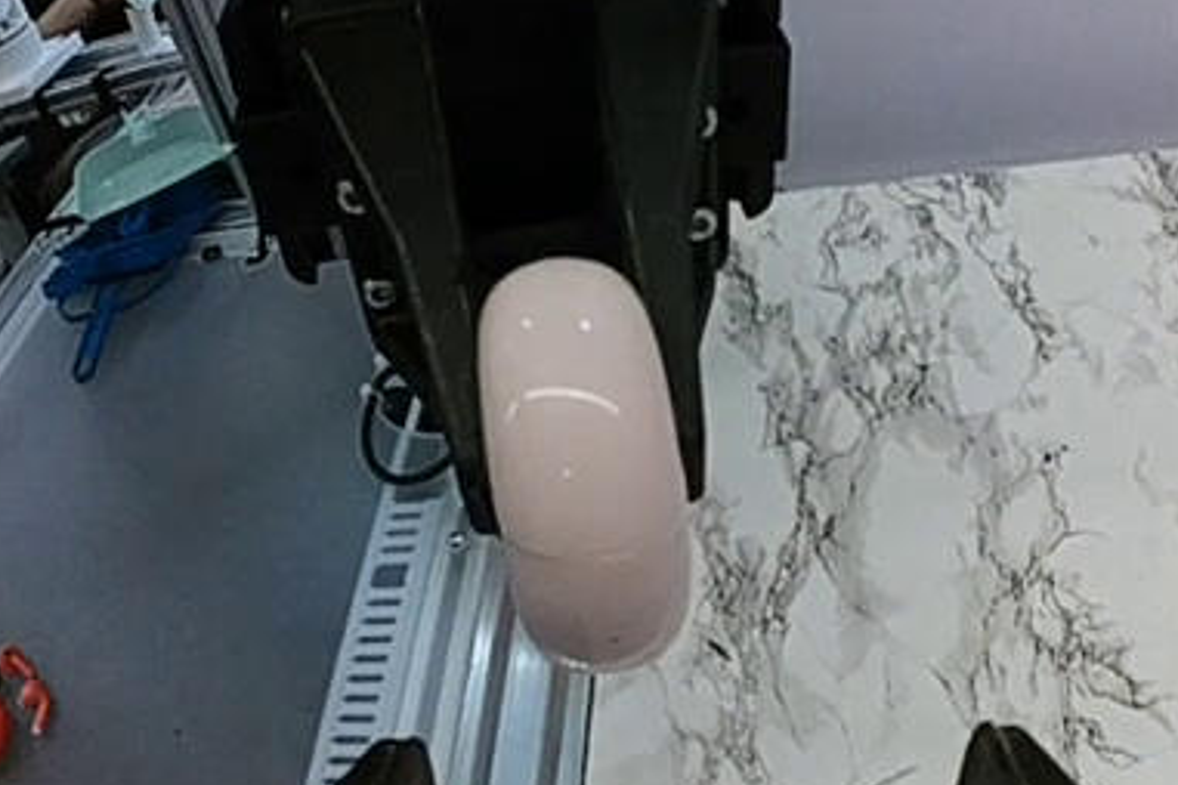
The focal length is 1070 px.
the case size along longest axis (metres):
0.05
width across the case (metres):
0.02
